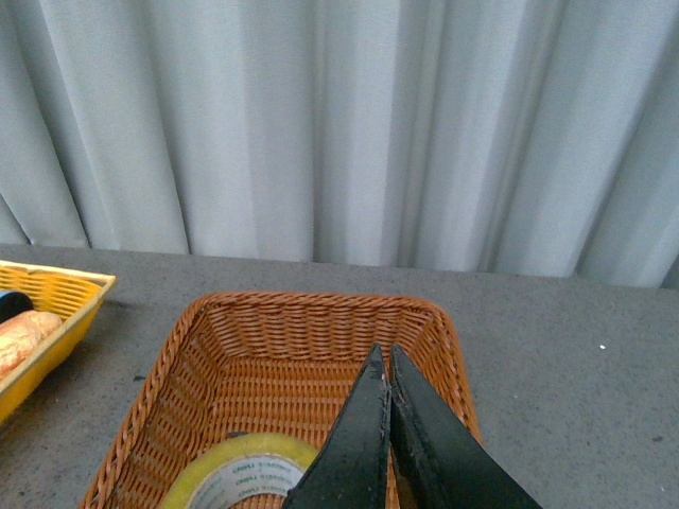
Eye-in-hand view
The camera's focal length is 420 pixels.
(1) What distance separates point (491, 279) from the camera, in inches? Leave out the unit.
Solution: 21.7
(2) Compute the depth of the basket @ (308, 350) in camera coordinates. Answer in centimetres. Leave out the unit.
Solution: 40.2
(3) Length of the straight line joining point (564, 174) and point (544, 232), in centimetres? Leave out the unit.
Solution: 8.0
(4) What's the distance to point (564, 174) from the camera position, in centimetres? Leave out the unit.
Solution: 49.3
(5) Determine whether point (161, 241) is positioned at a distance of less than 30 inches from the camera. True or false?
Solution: true
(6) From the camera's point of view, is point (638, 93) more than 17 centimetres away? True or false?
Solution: true
